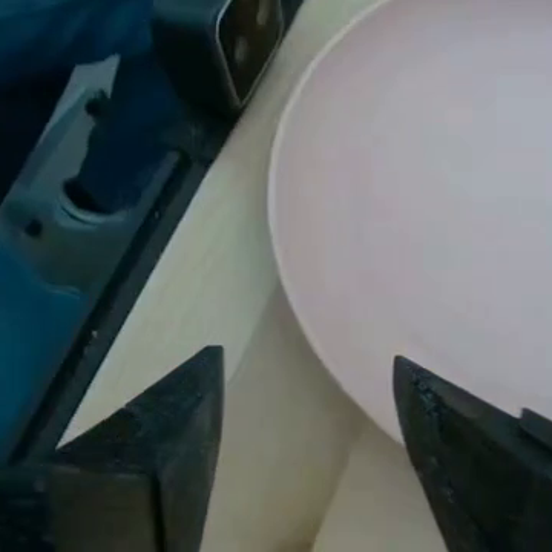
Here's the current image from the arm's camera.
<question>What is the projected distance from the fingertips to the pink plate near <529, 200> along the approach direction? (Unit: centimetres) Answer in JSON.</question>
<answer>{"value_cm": 8.5}</answer>
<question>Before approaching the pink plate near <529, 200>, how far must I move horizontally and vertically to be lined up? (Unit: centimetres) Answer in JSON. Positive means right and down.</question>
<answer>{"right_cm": 9.1, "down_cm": -1.9}</answer>
